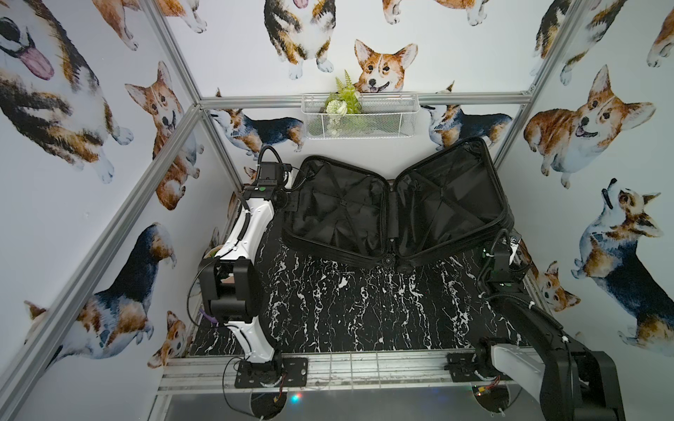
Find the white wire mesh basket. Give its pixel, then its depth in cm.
(322, 121), 87.6 cm
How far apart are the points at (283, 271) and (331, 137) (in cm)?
51.8
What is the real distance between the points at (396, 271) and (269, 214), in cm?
52.8
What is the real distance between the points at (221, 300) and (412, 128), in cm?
82.2
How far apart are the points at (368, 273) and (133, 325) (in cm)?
67.1
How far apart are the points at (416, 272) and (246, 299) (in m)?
0.63
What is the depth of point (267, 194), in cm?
63.1
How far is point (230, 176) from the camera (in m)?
1.19
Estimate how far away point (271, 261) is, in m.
0.99
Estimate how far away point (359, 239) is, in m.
1.01
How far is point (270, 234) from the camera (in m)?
1.07
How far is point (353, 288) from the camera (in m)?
0.92
